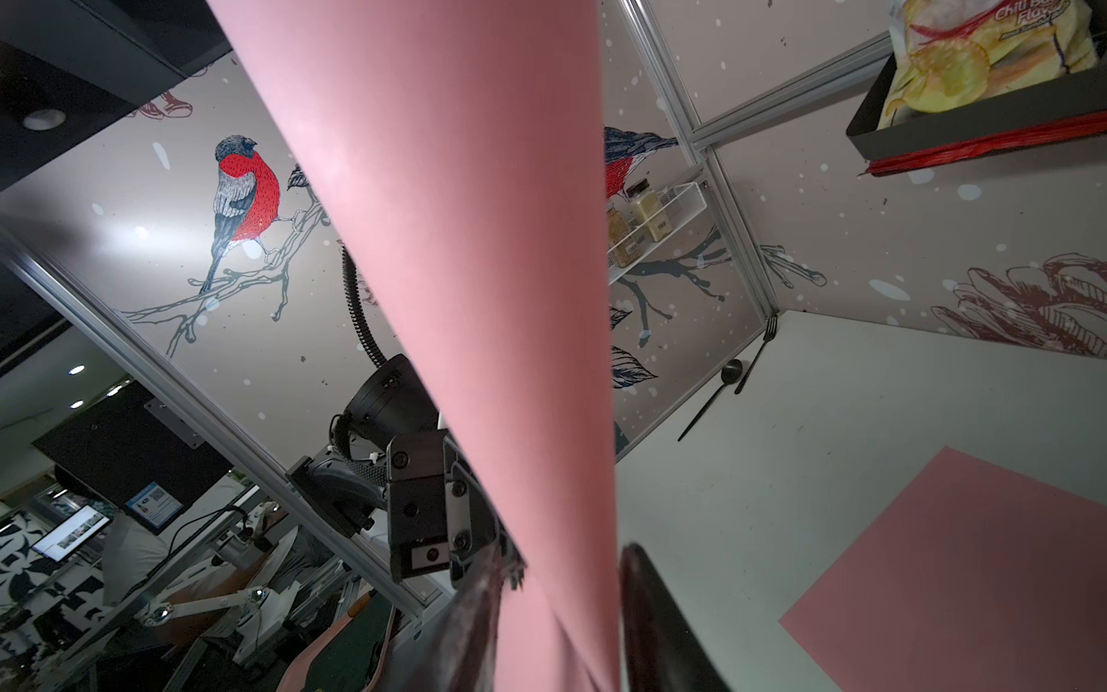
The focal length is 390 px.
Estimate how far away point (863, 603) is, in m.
0.421
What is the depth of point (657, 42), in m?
0.747
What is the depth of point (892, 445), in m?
0.530
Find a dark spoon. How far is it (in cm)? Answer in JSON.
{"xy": [732, 371], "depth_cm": 80.5}
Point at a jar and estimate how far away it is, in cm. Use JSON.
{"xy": [643, 198], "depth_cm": 71.7}
